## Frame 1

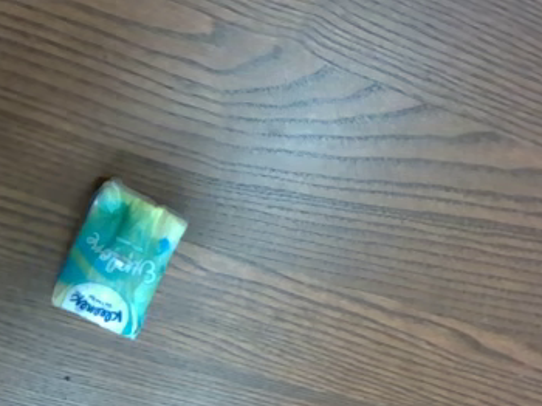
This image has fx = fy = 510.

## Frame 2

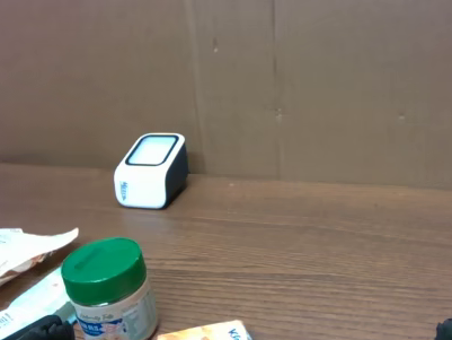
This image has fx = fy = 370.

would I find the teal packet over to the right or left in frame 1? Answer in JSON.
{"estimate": "left"}

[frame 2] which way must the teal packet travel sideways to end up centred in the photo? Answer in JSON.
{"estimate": "right"}

